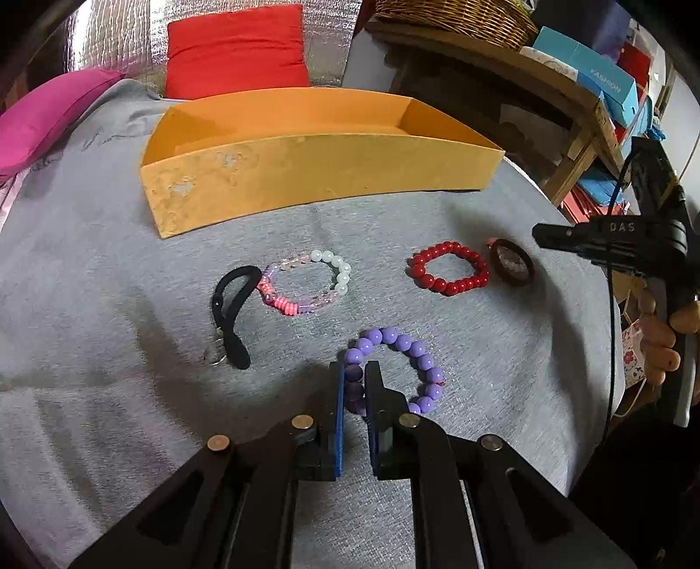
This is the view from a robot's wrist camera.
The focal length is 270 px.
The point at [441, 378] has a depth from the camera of 14.1 cm.
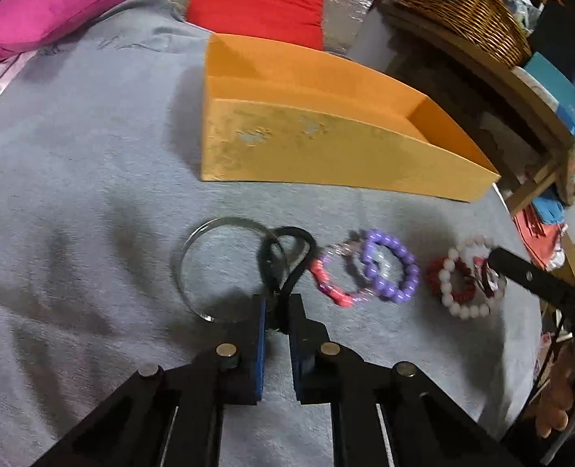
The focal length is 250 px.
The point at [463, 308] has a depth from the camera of 16.1 cm.
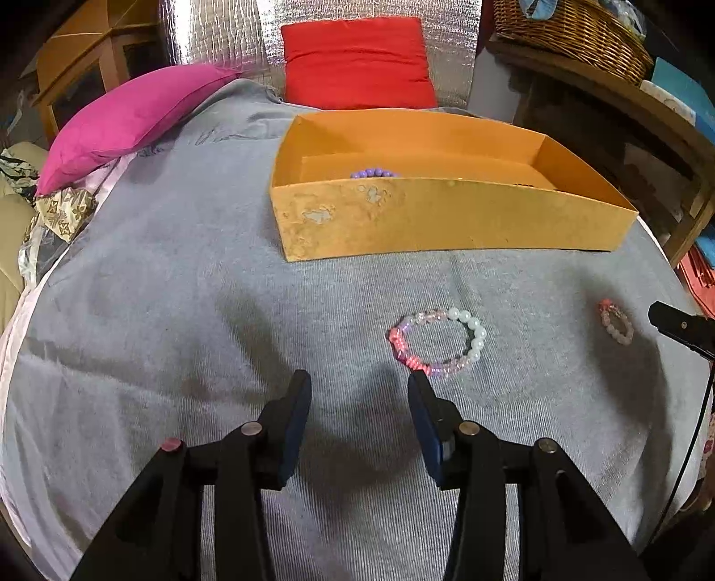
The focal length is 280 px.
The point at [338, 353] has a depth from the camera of 15.6 cm.
